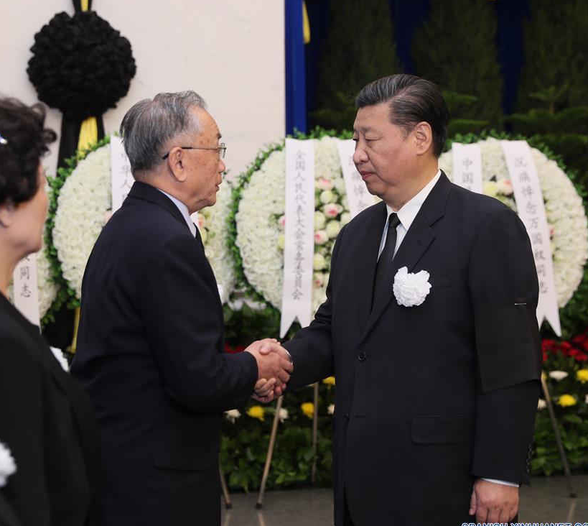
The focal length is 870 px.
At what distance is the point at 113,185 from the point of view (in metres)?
3.83

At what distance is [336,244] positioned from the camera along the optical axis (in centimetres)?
265

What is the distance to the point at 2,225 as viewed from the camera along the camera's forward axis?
4.48 ft

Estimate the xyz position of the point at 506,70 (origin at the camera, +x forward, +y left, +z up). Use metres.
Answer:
(7.79, -1.90, 1.71)

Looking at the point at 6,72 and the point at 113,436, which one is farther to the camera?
the point at 6,72

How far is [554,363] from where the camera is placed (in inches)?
187

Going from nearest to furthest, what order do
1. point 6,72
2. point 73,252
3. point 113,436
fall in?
point 113,436, point 73,252, point 6,72

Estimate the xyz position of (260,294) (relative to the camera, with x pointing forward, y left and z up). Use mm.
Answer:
(4000, 152, -147)

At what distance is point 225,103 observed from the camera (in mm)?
4922

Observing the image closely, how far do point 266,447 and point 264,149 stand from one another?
5.44 feet

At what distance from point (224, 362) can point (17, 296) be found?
2.03 m

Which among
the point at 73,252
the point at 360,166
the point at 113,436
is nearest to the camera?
the point at 113,436

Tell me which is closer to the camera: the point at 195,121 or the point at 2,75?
the point at 195,121

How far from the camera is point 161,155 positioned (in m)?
2.21

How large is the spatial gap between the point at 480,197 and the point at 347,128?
4384 millimetres

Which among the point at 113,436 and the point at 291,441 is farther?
the point at 291,441

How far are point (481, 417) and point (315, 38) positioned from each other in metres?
5.68

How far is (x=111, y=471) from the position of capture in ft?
6.67

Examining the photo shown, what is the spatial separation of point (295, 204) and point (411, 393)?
1.87 m

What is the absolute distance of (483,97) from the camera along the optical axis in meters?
7.15

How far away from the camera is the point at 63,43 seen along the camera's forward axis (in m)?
4.58

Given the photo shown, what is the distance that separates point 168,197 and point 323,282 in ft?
6.00

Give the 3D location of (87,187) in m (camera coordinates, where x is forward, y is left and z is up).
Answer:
(3.86, 0.92, 0.33)
